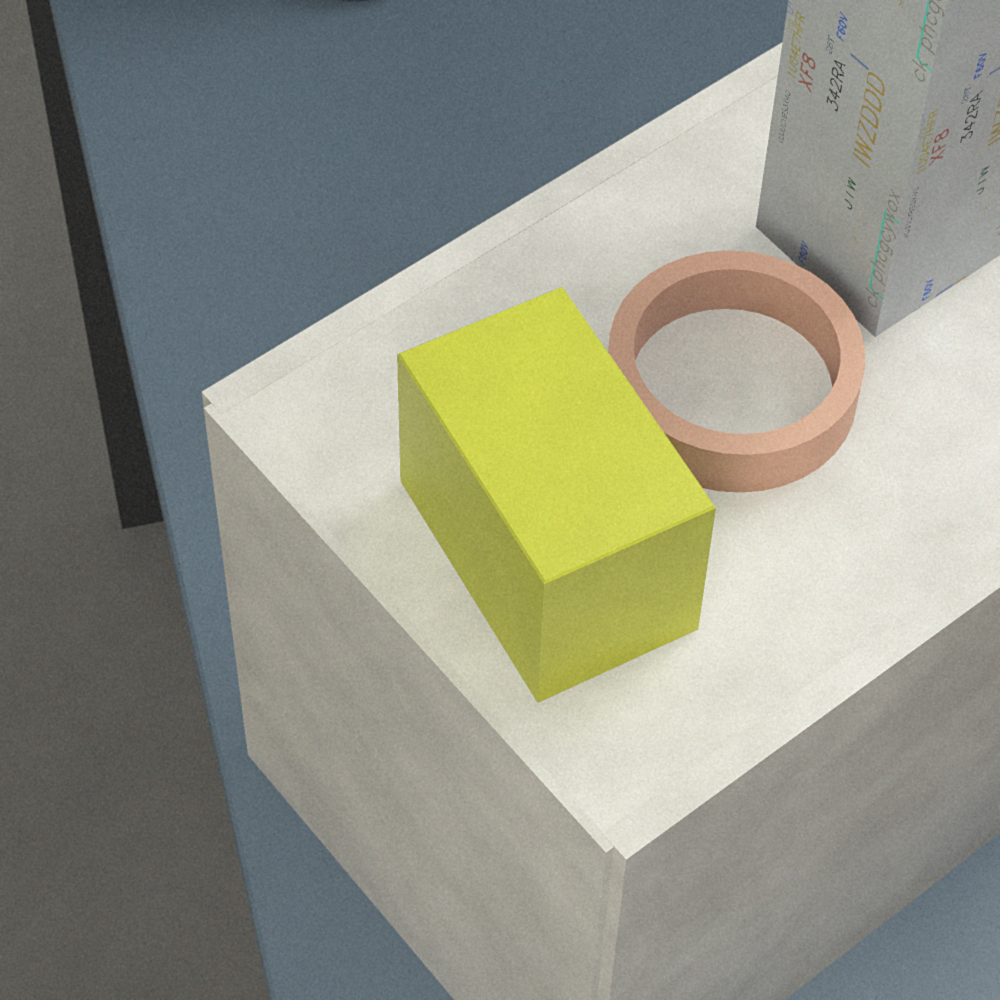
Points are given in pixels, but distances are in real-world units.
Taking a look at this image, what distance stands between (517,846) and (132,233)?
53.1 cm

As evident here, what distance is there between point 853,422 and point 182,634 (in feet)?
3.879

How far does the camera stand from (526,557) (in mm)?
870

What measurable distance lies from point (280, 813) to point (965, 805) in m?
0.302

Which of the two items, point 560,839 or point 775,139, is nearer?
point 560,839

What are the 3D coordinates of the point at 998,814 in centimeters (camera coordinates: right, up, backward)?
(21.8, -13.8, -117.6)

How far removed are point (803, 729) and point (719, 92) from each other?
11.63 inches

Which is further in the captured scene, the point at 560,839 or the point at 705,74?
the point at 705,74

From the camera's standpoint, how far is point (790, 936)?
1.091 meters

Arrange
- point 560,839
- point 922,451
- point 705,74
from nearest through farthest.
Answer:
1. point 560,839
2. point 922,451
3. point 705,74

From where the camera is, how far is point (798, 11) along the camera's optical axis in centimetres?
94.6

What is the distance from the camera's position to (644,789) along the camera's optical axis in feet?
2.986

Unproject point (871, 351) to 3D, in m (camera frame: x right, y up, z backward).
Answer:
(0.141, 0.056, -1.017)

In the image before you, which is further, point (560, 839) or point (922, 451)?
point (922, 451)

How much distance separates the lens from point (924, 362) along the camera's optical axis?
101.4 centimetres

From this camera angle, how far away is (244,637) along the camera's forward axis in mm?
1118

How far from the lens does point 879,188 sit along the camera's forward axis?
963mm

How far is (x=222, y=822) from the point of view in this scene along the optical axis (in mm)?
2017

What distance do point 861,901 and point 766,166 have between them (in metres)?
0.317

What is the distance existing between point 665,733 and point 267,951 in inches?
12.17

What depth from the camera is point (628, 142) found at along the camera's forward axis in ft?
3.522

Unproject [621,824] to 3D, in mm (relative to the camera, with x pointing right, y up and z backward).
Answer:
(41, -109, -902)

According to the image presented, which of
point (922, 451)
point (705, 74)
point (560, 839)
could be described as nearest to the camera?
point (560, 839)
